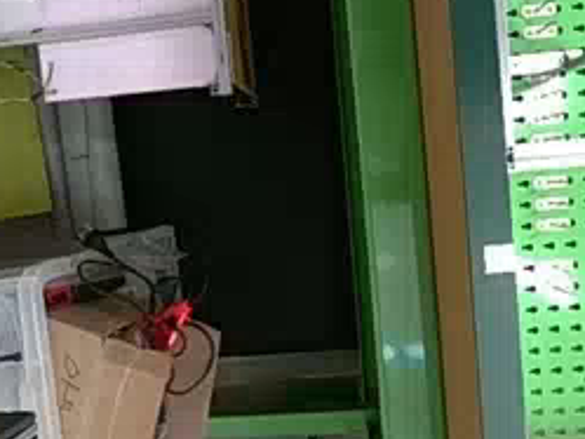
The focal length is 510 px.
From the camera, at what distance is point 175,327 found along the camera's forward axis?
2.665 feet

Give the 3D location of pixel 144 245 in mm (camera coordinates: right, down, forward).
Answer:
(-269, 47, 928)

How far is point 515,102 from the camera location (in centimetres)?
116.4

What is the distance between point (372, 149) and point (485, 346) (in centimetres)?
20.4

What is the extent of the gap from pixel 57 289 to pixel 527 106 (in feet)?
3.450

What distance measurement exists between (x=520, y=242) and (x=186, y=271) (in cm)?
82.4

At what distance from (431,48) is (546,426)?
1137mm

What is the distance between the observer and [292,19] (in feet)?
4.071

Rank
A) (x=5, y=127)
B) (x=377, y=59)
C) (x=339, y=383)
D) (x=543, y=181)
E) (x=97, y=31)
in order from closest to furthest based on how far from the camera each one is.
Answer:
(x=377, y=59) < (x=97, y=31) < (x=5, y=127) < (x=543, y=181) < (x=339, y=383)

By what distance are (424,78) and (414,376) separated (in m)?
0.276

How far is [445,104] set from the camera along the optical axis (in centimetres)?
40.9

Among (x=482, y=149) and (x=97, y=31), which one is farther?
(x=97, y=31)

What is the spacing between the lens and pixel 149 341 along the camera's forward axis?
2.512 ft

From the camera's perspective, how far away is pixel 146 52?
874 mm

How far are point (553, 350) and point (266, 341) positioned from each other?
701mm

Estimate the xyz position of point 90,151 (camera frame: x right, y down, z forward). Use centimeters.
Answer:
(-47.5, -16.1, 119.1)

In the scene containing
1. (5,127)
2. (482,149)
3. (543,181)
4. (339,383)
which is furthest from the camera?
(339,383)

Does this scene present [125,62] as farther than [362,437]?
No

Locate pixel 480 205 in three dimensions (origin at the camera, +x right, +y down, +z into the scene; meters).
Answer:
(0.126, -0.010, 0.339)

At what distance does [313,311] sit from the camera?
4.321ft

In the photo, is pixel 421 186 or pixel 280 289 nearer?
pixel 421 186

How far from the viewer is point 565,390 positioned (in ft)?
3.974

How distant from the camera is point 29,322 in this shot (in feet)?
2.164
